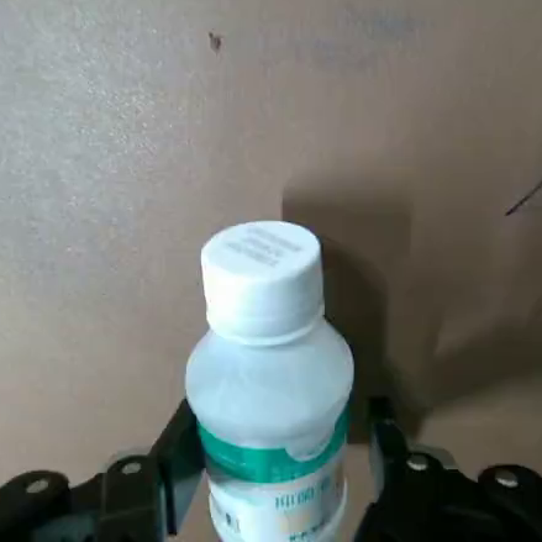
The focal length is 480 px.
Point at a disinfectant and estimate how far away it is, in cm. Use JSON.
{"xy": [269, 374], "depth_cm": 11.2}
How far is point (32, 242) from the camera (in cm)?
15.5
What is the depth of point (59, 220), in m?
0.15
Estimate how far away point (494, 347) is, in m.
0.14
